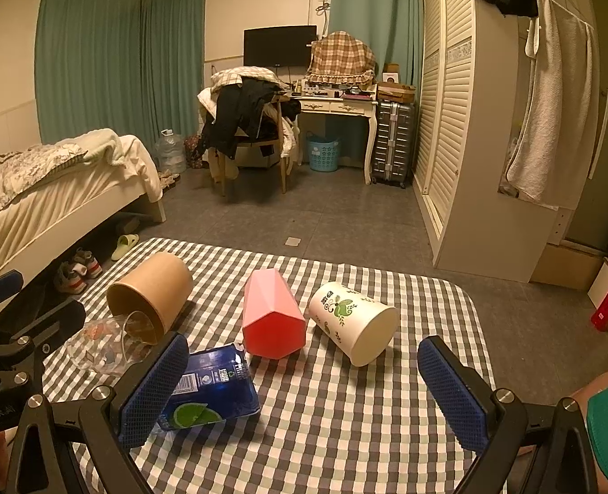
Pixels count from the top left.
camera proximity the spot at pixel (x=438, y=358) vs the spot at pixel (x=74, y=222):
the spot at pixel (x=438, y=358)
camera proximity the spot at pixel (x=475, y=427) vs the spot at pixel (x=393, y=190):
the spot at pixel (x=475, y=427)
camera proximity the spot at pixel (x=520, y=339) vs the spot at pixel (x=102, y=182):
the spot at pixel (x=520, y=339)
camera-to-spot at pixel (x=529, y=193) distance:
90 cm
